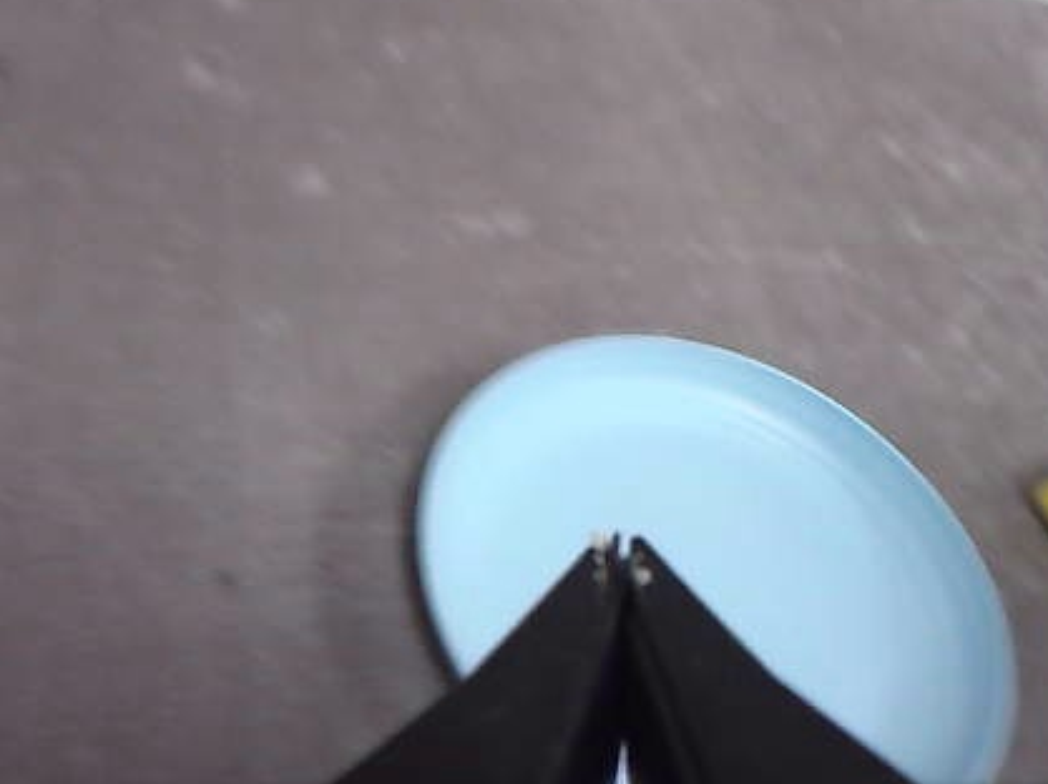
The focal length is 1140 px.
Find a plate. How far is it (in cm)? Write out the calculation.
Location: (810, 533)
Opposite edges: (425, 469), (1000, 611)
Size in pixels = sqrt((1000 - 425)**2 + (611 - 469)**2) = 592 px
Physical size ~ 20.2 cm
Distance from the camera = focal length * physical size / size in pixels = 1140 * 20.2 / 592 = 38.9 cm
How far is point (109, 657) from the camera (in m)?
0.307
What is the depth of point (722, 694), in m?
0.092
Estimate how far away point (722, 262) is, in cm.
54.1
